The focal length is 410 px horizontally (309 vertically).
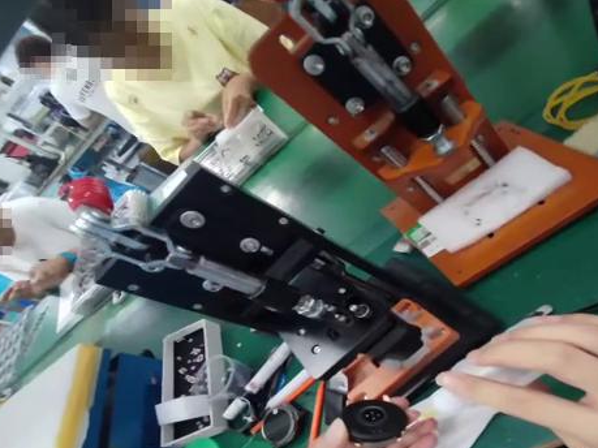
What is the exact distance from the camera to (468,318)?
0.962ft

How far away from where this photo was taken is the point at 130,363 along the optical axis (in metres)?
0.536

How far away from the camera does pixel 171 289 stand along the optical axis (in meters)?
0.277

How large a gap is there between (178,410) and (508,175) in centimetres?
46.9

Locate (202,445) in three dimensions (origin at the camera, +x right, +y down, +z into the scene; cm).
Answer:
(-9.0, 26.6, 33.5)

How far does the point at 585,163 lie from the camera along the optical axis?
319 millimetres

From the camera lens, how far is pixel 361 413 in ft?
0.746

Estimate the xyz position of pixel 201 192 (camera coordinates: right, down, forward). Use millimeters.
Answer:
(-54, -21, 257)

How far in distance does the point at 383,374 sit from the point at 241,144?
2.353 ft

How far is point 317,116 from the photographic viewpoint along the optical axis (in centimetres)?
32.1

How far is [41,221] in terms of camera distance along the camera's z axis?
1.237 meters

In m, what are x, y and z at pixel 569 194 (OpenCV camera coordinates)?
(0.211, -0.032, 0.307)

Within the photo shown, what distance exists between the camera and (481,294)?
315 mm

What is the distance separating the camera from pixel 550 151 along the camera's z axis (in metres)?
0.352
